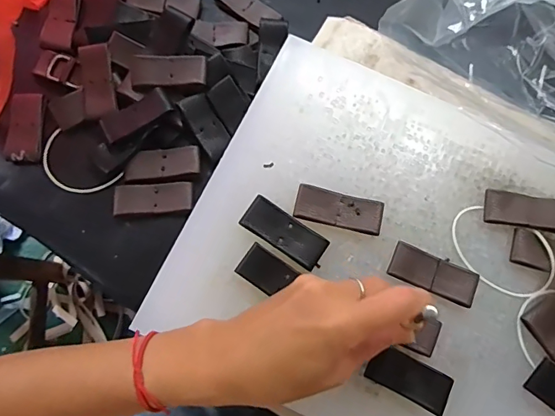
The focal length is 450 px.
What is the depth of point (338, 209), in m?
0.324
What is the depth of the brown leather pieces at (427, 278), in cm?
32.1
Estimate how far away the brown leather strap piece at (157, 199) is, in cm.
36.6
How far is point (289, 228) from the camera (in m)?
0.318
